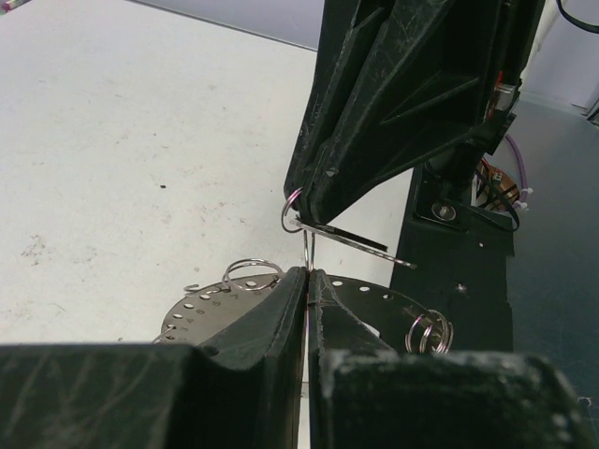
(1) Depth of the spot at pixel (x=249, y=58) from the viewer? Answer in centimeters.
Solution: About 67.6 centimeters.
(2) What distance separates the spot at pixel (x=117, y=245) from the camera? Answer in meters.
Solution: About 0.425 meters.
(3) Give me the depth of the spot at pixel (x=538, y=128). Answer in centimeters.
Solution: About 63.9 centimeters.
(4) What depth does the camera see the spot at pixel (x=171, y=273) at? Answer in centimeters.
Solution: About 41.0 centimeters.
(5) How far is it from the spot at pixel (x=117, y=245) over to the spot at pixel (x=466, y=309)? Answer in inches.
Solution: About 14.5 inches.
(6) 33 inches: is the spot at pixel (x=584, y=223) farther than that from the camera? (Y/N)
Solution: N.
